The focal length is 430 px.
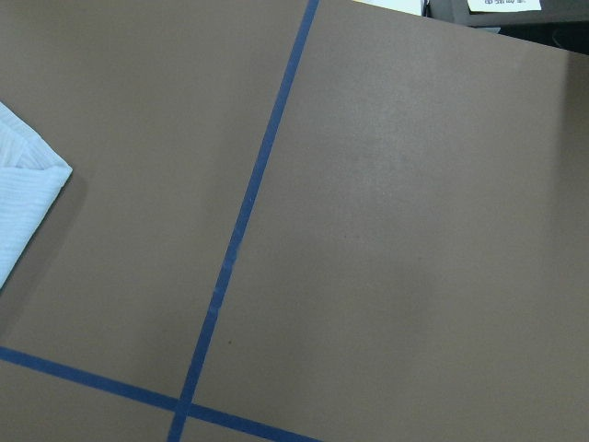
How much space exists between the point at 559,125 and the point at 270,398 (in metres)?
0.354

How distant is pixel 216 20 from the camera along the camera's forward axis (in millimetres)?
418

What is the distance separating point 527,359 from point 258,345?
220 millimetres

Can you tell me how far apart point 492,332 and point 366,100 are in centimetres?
23.1

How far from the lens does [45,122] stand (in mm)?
393

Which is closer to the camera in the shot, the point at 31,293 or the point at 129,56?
the point at 31,293

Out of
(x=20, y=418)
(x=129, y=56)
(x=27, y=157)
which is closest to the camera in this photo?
(x=20, y=418)

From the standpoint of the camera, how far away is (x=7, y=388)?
13.32 inches

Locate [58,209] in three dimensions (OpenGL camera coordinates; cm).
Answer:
(-20.9, 0.9, -37.4)

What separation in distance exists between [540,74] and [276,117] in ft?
0.840

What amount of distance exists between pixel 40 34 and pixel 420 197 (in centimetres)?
39.6

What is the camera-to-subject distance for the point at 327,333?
0.350 meters

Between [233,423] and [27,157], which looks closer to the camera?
[233,423]

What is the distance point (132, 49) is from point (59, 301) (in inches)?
9.56

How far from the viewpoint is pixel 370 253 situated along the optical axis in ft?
1.199

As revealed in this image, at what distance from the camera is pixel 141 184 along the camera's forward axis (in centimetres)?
37.9

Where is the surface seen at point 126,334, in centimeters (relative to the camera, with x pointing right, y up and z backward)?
(-13.9, -9.4, -34.9)

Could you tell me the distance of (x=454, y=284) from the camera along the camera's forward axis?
0.360 m

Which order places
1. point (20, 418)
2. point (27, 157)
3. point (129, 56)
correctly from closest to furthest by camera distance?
point (20, 418) < point (27, 157) < point (129, 56)

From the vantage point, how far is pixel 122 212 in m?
0.373

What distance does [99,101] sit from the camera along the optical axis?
0.398 metres

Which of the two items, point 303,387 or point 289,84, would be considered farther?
point 289,84

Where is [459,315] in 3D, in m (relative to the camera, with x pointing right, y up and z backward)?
(0.136, -0.080, -0.354)
